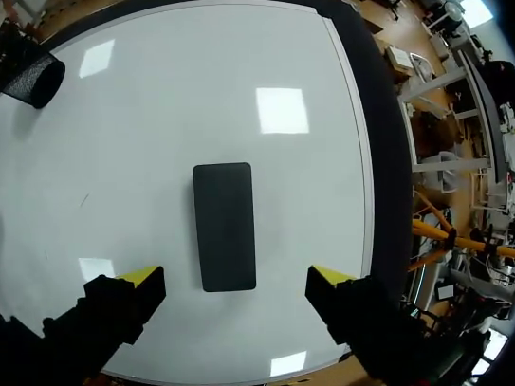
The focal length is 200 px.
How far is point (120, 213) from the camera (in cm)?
19.0
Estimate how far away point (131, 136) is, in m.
0.19
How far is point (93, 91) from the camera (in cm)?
17.9
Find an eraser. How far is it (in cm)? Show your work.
Pixel: (225, 227)
Endpoints: (197, 228), (254, 226)
Size in the image = √((254 - 197)² + (228 - 226)²) = 57 px
Physical size ≈ 4.5 cm
Distance = focal length × physical size / size in the image = 200 × 4.5 / 57 = 15.8 cm
